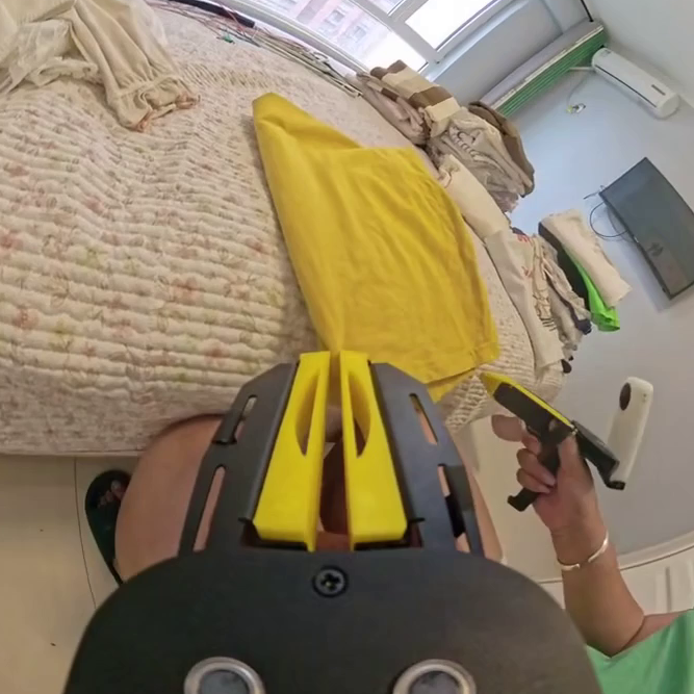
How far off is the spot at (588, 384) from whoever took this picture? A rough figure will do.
1.80 m
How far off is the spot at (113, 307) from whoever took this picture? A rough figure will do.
0.13 m
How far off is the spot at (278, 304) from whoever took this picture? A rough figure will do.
0.20 m
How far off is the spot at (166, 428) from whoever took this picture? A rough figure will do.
0.20 m
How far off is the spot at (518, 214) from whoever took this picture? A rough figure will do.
2.21 m
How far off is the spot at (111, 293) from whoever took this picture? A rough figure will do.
0.13 m
